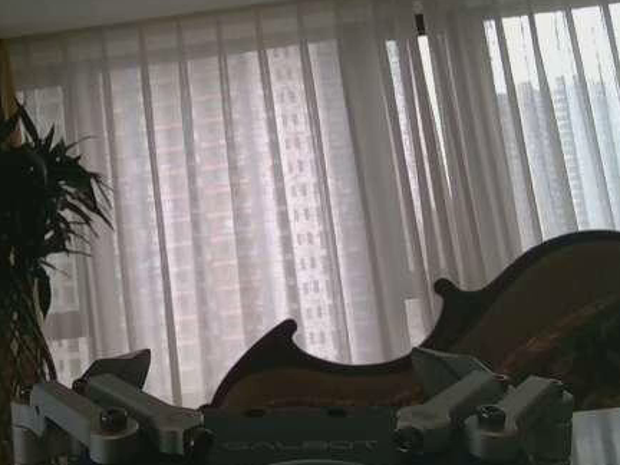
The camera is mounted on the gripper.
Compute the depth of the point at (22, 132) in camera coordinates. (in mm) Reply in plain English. Measured from the camera, the point at (22, 132) is 2451 millimeters away.
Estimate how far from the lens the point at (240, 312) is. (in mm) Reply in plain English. Seen from the camera, the point at (240, 312) lies at a depth of 2542 millimeters.
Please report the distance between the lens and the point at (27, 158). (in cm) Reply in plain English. The camera is separated from the point at (27, 158) by 164.9 centimeters.
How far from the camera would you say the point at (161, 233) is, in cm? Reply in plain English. The point at (161, 233) has a depth from the camera of 254.7 centimeters.
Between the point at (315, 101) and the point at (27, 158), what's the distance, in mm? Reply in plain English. Between the point at (315, 101) and the point at (27, 158), the distance is 1398 millimeters.
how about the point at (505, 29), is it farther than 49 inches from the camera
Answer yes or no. Yes.
